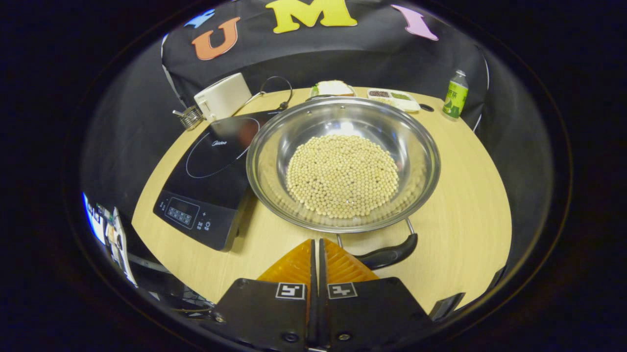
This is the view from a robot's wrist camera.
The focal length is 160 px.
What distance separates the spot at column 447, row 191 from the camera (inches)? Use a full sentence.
Looking through the camera, the spot at column 447, row 191 is about 8.1 inches away.
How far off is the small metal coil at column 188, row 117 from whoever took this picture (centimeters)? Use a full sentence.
From the lens, the small metal coil at column 188, row 117 is about 46.3 centimeters away.
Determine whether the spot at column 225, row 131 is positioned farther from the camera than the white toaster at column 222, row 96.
no
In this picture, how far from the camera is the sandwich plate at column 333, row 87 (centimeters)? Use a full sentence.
Measured from the camera, the sandwich plate at column 333, row 87 is 43.2 centimeters away.
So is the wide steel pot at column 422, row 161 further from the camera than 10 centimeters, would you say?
yes
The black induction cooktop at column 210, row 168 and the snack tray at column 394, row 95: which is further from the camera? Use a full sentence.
Comparing the black induction cooktop at column 210, row 168 with the snack tray at column 394, row 95, the object at greater depth is the snack tray.
